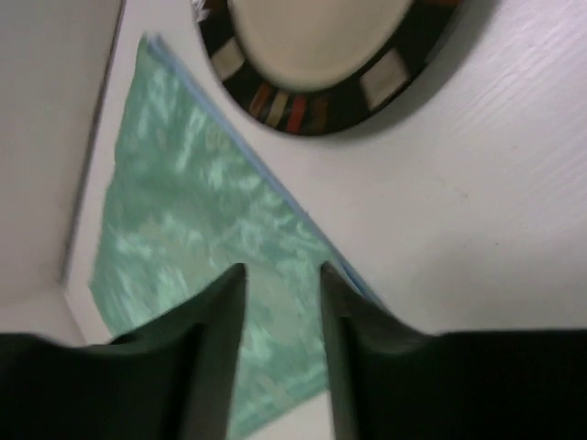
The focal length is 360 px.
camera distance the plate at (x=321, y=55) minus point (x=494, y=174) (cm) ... 4.4
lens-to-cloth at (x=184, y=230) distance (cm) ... 40.1
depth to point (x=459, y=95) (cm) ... 20.0
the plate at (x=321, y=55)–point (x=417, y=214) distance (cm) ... 12.4
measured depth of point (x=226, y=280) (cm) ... 12.1
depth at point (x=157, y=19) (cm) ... 36.1
